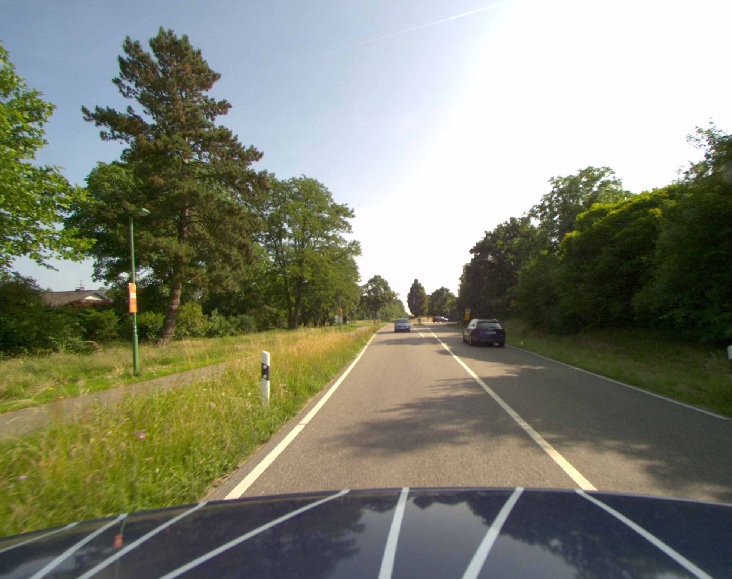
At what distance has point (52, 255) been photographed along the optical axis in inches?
461

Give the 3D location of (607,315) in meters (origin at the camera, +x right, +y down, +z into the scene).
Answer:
(12.62, 1.32, 16.02)

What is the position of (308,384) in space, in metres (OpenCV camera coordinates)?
(-1.23, 2.16, 7.67)

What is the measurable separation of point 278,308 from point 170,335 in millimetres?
22822

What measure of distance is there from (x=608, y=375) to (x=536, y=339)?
50.8 feet

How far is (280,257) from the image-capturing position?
4145cm

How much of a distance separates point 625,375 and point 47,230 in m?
17.6

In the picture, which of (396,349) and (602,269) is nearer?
(602,269)

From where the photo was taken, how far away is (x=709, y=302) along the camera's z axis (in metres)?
8.51

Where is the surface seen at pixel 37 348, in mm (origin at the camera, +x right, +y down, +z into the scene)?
(-13828, 2613, 16157)

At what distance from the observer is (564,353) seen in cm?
1392

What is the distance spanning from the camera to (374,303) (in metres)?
67.6

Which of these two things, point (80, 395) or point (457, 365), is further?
point (457, 365)

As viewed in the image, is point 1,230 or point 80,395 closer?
point 80,395

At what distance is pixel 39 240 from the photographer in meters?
11.7

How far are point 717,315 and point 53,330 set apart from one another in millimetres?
24275

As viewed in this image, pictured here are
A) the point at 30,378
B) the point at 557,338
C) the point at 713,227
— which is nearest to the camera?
the point at 713,227

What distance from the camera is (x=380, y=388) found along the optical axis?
7.98 m

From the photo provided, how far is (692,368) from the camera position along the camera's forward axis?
8.34 metres

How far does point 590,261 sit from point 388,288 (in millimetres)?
51055

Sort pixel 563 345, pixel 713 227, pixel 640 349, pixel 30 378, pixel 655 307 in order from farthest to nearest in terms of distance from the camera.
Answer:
pixel 563 345 → pixel 640 349 → pixel 655 307 → pixel 30 378 → pixel 713 227

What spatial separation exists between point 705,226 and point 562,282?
12503mm

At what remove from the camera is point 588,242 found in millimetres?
15177
